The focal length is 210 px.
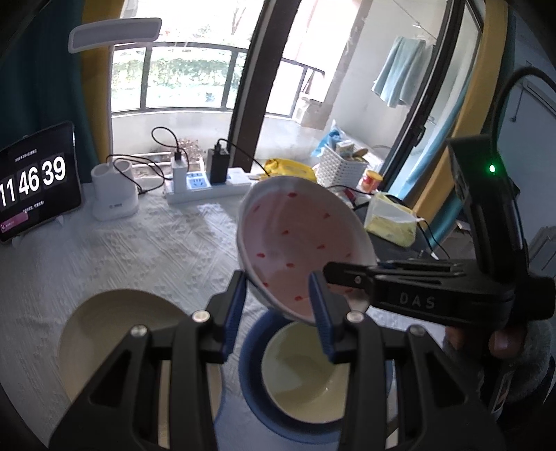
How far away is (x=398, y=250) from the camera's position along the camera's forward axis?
42.0 centimetres

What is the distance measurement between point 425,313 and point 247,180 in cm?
43.5

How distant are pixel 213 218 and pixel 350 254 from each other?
0.279m

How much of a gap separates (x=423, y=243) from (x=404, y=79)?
1.473 meters

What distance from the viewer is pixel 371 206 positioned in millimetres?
441

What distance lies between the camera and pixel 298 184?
0.183m

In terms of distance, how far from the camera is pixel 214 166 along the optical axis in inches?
15.75

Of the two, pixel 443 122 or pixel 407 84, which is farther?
pixel 407 84

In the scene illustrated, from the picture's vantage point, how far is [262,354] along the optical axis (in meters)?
0.176

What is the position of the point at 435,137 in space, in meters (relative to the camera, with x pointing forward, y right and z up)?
(0.908, 0.933, 0.508)

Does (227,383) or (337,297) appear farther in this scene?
(227,383)

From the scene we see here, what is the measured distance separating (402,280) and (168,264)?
30.6 cm

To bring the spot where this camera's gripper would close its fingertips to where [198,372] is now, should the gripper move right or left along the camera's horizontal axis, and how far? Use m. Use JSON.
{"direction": "left", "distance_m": 0.024}

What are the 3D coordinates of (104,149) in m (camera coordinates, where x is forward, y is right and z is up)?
(0.312, -0.355, 0.155)

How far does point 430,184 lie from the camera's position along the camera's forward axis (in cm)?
85.1

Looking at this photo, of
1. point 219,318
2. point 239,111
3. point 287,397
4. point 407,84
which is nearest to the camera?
point 219,318

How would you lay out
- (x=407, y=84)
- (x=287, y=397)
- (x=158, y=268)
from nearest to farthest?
(x=287, y=397) < (x=158, y=268) < (x=407, y=84)

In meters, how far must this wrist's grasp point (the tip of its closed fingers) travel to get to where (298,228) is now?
0.077

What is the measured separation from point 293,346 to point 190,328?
0.200 metres

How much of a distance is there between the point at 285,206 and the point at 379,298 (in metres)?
0.117

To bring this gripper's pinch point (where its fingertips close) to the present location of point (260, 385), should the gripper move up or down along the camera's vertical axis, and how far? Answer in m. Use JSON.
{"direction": "down", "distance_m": 0.110}

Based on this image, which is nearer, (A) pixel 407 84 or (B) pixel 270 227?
(B) pixel 270 227

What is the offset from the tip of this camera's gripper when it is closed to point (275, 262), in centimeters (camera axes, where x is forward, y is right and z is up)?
(5.1, 0.0, 0.2)

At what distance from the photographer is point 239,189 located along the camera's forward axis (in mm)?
455

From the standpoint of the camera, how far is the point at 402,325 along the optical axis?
303 millimetres

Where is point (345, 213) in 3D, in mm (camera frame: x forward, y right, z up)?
(188, 64, 10)

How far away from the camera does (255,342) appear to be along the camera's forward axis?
0.584 feet
